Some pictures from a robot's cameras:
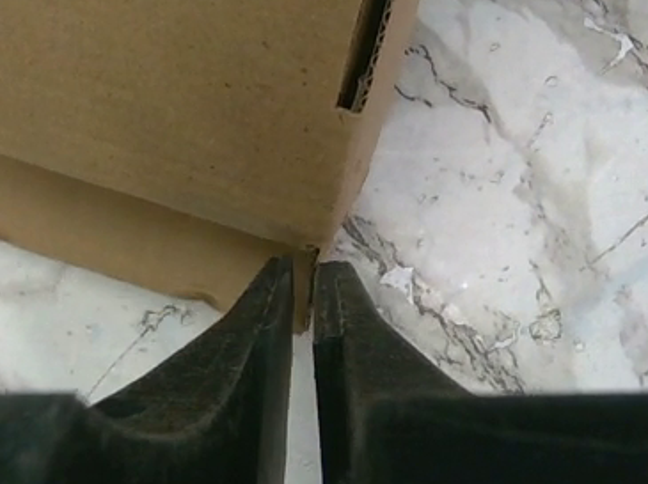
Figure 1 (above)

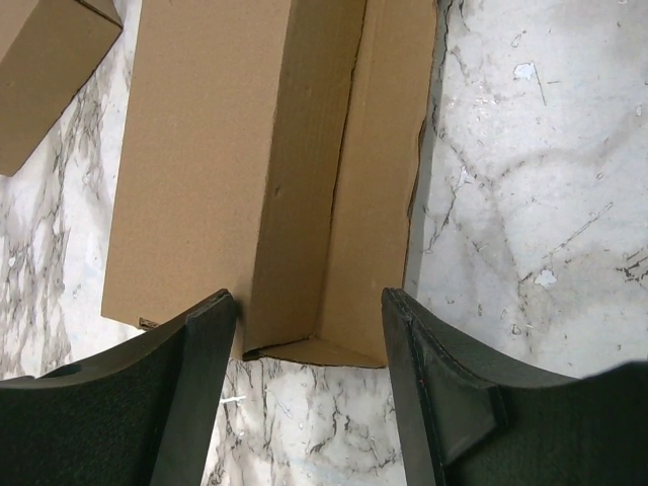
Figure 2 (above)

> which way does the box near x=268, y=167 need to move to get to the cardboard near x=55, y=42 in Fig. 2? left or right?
left
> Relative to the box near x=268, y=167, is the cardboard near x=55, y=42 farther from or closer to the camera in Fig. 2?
farther
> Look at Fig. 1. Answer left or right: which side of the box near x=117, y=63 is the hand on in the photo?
right
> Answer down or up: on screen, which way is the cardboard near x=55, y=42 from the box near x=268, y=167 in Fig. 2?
up
